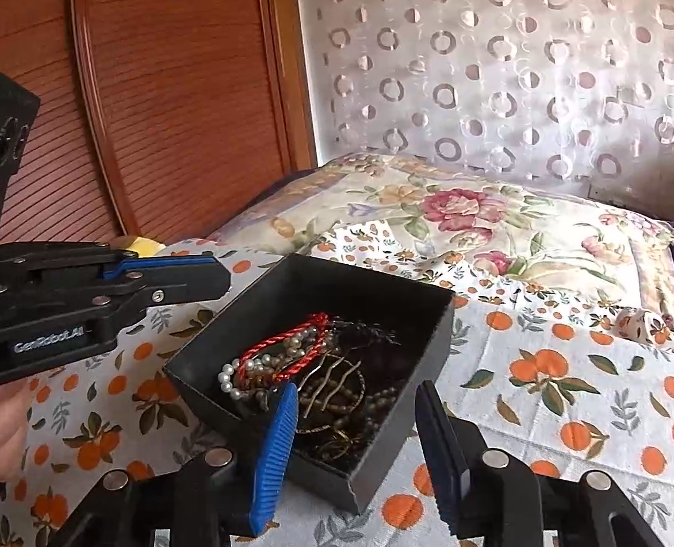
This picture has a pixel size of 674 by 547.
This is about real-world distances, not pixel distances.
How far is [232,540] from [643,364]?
0.300 metres

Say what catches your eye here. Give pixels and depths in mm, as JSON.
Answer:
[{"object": "wooden wardrobe", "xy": [129, 60], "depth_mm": 694}, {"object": "cloth", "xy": [589, 422], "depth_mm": 164}, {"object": "black open box", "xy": [416, 312], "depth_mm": 215}, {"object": "floral quilt", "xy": [474, 215], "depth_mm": 999}]

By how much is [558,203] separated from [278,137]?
104.9cm

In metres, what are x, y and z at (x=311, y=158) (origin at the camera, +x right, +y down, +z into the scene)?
(-0.175, -0.783, 2.328)

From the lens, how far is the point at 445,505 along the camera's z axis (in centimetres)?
6.6

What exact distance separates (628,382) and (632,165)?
1910 millimetres

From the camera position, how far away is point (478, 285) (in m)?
0.723

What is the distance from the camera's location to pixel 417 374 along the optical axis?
163mm

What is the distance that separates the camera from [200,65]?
904 mm

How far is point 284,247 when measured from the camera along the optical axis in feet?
2.917

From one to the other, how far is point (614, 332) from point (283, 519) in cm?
69.0

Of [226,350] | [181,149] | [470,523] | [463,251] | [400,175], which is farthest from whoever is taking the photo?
[400,175]

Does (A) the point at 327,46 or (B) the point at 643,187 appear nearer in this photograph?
(B) the point at 643,187

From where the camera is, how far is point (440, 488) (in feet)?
0.234

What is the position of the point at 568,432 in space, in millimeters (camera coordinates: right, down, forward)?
(139, 94, 163)

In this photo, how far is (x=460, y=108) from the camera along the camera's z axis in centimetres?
175.1

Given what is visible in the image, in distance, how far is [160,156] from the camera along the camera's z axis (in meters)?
0.884

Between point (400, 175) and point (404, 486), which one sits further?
point (400, 175)
